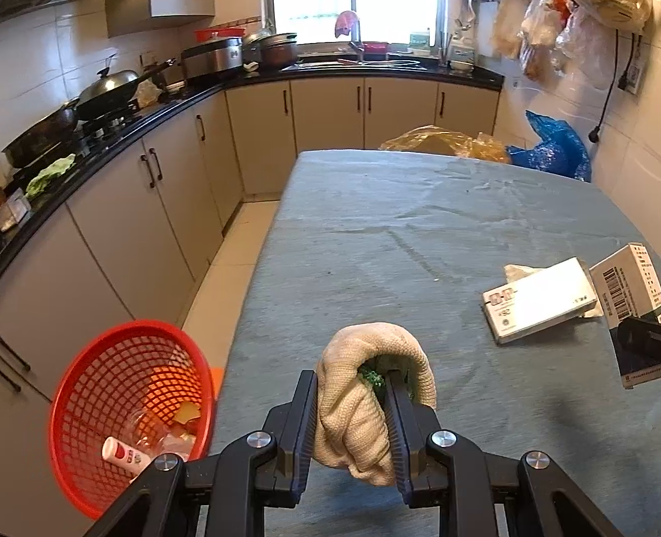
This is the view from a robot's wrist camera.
Q1. Which is more close to camera, the blue-grey worktop at (404, 246) or the balled-up beige cloth at (371, 403)?
A1. the balled-up beige cloth

Q2. Determine whether the red basket at (121, 408) or point (503, 441) is closer to the camera.
A2. point (503, 441)

Q3. What is the depth value of point (354, 111)? Round it. Say it as you would aloud.
A3. fifty-eight inches

Q4. If I drew a straight line from the balled-up beige cloth at (371, 403) to the red basket at (121, 408), how long would it be? Round it. Say it as you would aloud.
A4. fourteen inches

Q5. Estimate depth: point (102, 186). Round it. Say it as you would aloud.
A5. twenty-seven inches

Q6. What distance separates point (286, 455) from the blue-grey worktop at (404, 246)? Round it. Say it as you would aloud.
A6. twelve inches

Q7. point (203, 107) vs point (94, 202), which is further away
A7. point (203, 107)

